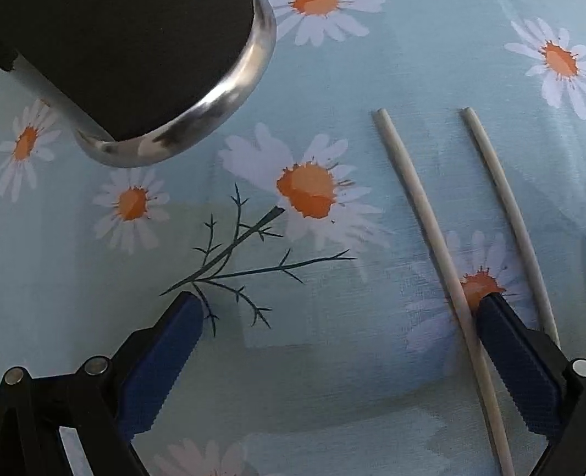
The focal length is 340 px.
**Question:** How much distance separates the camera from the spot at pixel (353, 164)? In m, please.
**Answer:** 0.122 meters.

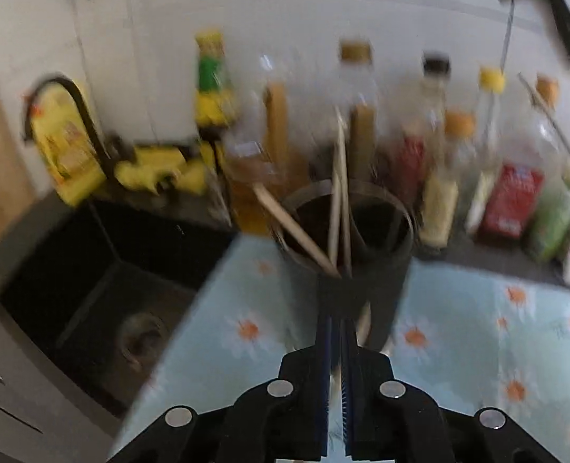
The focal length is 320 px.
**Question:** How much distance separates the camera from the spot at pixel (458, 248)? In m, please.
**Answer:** 0.409 meters.

